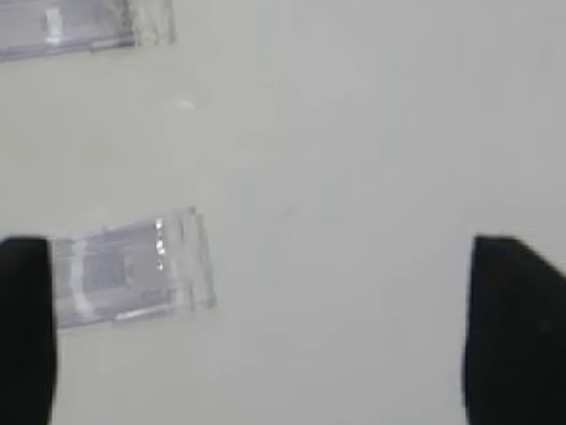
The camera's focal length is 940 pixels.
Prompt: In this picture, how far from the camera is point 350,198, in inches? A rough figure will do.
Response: Somewhere near 15 in.

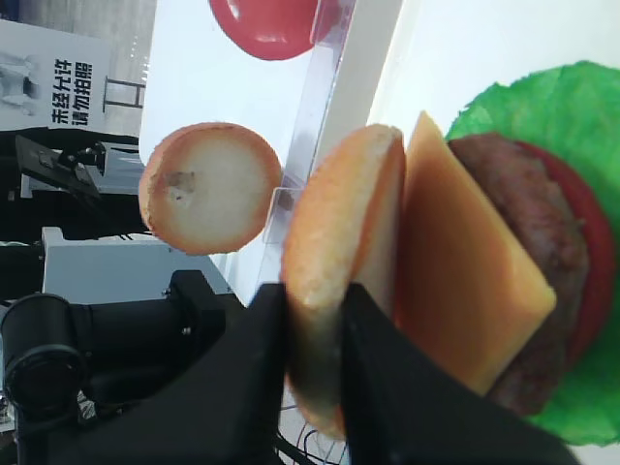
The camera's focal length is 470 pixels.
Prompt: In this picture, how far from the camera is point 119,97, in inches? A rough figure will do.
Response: Somewhere near 101 in.

